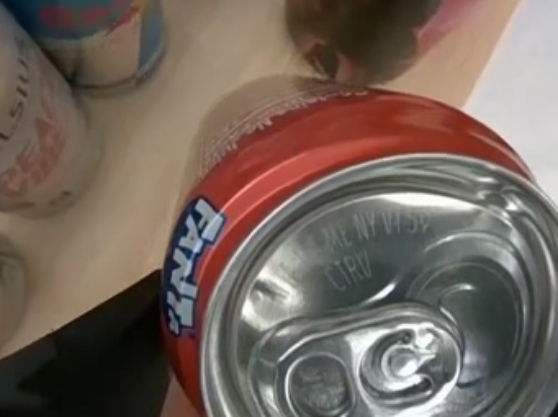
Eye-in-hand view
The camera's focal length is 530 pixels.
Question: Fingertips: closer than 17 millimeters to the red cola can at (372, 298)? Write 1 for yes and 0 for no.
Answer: 0

